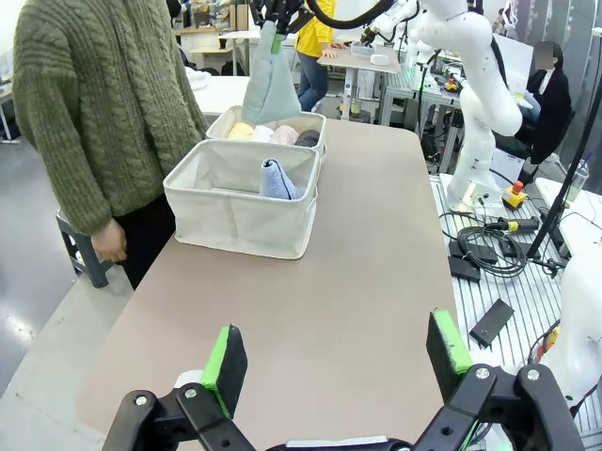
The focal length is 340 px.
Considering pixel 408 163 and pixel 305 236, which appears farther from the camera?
pixel 408 163

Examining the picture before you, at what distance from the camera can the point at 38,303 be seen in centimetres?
154.9

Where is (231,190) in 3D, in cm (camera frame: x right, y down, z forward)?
(-17.1, -10.1, 84.3)

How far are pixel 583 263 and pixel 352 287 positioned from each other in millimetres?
405

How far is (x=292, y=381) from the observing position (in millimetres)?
473

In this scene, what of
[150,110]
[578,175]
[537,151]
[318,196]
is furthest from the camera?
[537,151]

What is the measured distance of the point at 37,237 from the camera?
1.971m

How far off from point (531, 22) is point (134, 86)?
15.818 ft

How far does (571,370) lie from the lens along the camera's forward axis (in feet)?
1.188

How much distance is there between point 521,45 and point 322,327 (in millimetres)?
2628

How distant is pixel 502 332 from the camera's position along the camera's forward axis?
0.698m

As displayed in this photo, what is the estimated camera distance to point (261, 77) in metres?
0.580

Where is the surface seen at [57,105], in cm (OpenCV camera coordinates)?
(-41.7, -21.5, 45.4)

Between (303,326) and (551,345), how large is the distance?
0.592m

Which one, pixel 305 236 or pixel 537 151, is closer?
pixel 305 236

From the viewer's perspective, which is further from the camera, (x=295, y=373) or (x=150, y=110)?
(x=150, y=110)

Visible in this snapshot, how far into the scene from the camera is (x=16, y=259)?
178.7 cm

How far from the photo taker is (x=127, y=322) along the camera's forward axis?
529 mm

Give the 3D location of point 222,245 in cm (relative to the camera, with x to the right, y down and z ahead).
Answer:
(-15.6, 3.1, 67.3)

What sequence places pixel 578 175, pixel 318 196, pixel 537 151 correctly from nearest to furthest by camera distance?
pixel 318 196, pixel 578 175, pixel 537 151

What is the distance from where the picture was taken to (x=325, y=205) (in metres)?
0.812

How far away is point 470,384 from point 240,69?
4.504 meters

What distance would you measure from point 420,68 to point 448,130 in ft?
1.983
